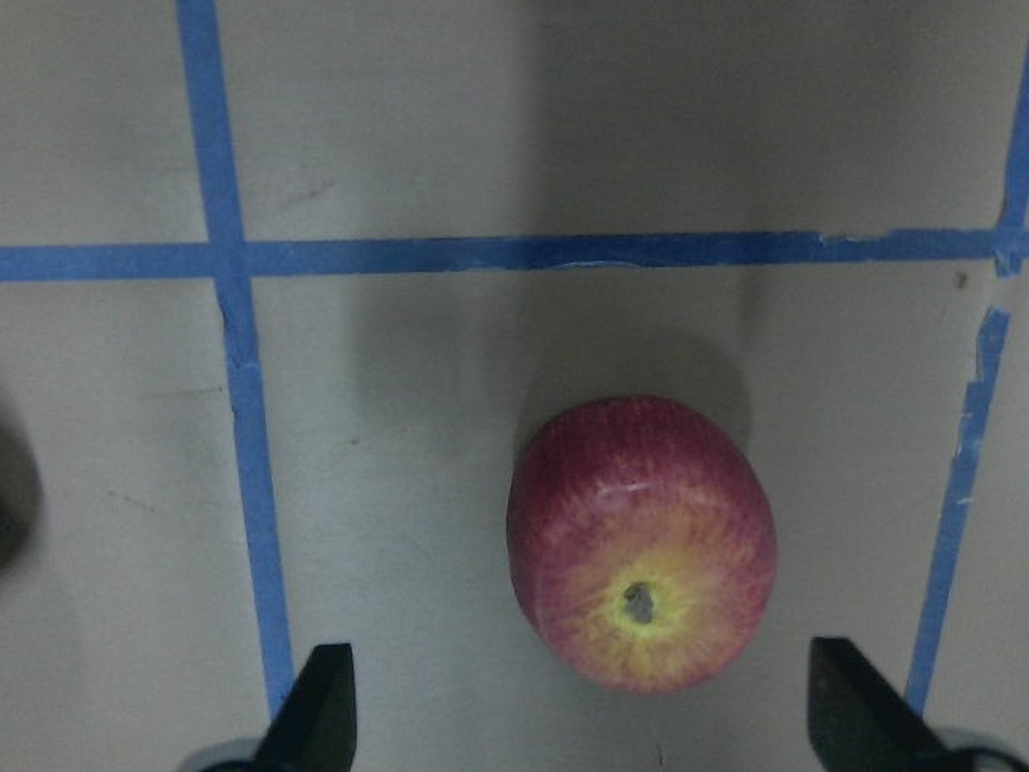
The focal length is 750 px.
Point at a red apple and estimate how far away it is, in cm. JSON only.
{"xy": [640, 531], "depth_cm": 18.5}
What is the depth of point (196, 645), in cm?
25.0
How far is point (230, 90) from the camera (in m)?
0.197
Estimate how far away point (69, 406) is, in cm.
22.0
